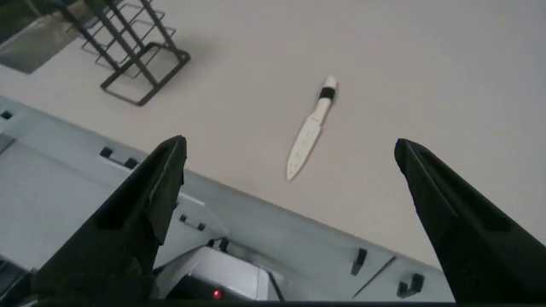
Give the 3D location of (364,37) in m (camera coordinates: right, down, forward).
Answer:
(0.159, -0.196, 0.473)

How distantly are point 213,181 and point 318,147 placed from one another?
0.155 meters

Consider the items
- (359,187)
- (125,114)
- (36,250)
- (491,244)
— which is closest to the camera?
(491,244)

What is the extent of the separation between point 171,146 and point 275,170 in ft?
0.900

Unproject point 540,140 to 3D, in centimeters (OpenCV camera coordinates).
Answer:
(33.2, -1.6, 34.0)

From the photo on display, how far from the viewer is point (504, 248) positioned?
68mm

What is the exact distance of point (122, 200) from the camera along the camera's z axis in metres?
0.082

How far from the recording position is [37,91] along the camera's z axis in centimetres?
53.0

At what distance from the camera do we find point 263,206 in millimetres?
405

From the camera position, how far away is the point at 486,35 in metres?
0.439

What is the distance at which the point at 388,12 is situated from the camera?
500 mm

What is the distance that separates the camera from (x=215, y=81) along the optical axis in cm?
46.4

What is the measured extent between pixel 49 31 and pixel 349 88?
67.8cm

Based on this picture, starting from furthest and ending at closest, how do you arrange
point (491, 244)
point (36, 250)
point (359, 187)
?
point (36, 250)
point (359, 187)
point (491, 244)

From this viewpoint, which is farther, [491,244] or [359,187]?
[359,187]

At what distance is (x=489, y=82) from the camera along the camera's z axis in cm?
39.2

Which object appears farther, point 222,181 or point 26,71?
point 26,71

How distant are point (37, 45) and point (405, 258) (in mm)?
806

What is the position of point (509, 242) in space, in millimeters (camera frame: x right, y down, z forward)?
(60, 23, 70)

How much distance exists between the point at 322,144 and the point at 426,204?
0.282m

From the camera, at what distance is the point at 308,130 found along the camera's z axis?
387 mm

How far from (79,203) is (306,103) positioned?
134.9 centimetres

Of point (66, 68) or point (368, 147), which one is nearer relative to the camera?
point (368, 147)
